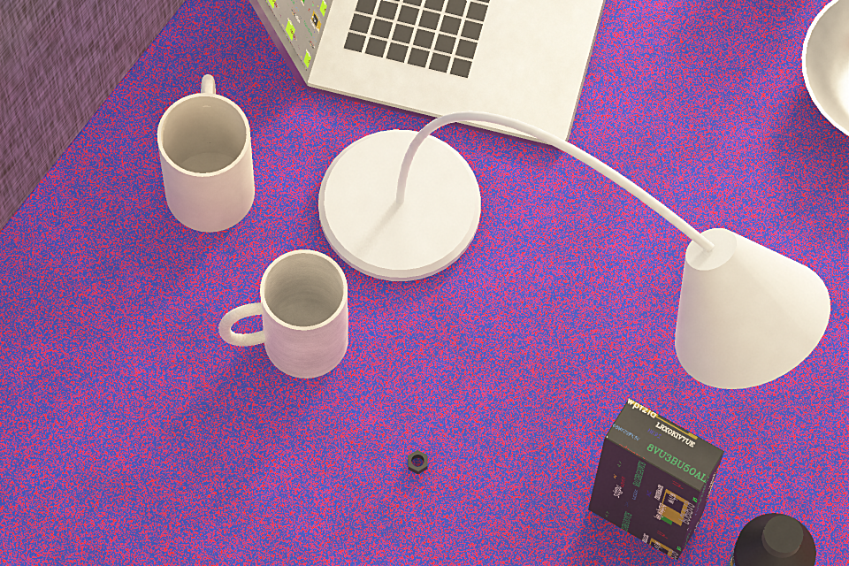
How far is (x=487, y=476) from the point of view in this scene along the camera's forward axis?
7.754 ft

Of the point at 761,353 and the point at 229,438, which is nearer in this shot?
the point at 761,353

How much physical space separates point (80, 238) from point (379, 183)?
258 millimetres

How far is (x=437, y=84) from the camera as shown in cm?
248.9

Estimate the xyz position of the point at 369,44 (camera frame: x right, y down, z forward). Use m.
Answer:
(-0.048, -0.207, 2.501)

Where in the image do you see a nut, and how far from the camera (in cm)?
[417, 455], 236.4 cm

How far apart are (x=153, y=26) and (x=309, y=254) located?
1.999 ft

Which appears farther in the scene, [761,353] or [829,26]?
[829,26]

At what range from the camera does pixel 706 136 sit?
8.162 feet

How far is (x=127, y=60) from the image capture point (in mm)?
2847

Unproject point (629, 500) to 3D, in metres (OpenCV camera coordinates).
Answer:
(0.162, 0.172, 2.282)

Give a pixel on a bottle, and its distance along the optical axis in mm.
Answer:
(774, 543), 2196 mm

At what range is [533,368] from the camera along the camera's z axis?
2.401 metres

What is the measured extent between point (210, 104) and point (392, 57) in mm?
193

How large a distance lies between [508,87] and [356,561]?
0.442 meters

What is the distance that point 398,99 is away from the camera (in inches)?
97.73

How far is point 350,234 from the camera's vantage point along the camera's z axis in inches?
95.49

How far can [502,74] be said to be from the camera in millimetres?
2494
